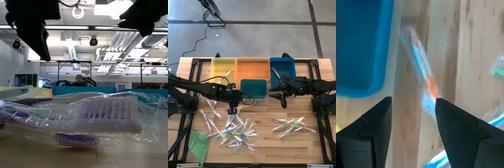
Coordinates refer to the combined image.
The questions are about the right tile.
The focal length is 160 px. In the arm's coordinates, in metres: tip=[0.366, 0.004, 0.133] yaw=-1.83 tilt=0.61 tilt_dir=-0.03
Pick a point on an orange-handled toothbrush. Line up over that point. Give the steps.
Orange-handled toothbrush: at (421, 63)
Where the gripper would land: (421, 114)
Offset right in the image ~ 0.004 m
Offset up in the image ~ 0.071 m
Image right, in the arm's axes = (cos(yaw), sin(yaw)) = (cos(-1.83), sin(-1.83)) = (-0.256, -0.967)
Image up, in the arm's axes = (-sin(yaw), cos(yaw)) = (0.967, -0.256)
Move = offset right * image right + offset up * image up = 0.004 * (-0.256, -0.967) + 0.071 * (0.967, -0.256) = (0.068, -0.022) m
Goal = tip + move = (0.366, 0.004) + (0.068, -0.022) = (0.434, -0.018) m
Length of the move = sqrt(0.068**2 + (-0.022)**2) = 0.071 m
Lined up before the move (within 0.02 m)? 0.071 >= 0.02, so no
